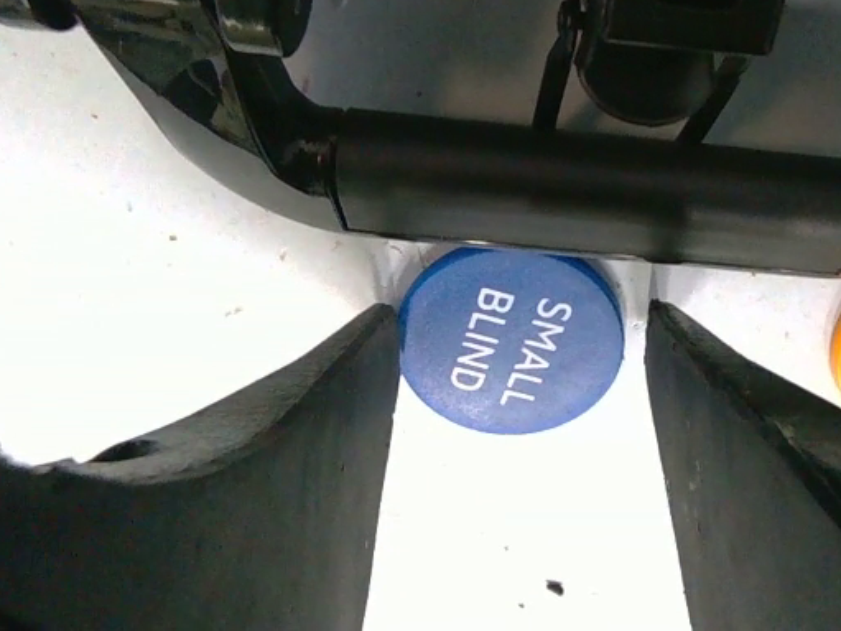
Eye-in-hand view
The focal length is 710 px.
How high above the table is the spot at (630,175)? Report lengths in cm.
Its height is 2.2 cm.
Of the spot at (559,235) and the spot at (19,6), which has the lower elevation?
It's the spot at (559,235).
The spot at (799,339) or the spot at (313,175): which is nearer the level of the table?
The spot at (799,339) is lower.
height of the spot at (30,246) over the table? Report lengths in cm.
It's 0.0 cm up.
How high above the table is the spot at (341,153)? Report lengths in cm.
Its height is 2.5 cm.
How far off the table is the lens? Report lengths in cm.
It's 12.6 cm up.
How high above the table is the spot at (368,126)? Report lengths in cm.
Its height is 2.2 cm.
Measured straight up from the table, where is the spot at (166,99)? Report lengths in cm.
Its height is 3.3 cm.
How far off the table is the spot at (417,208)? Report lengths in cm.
It's 2.3 cm up.
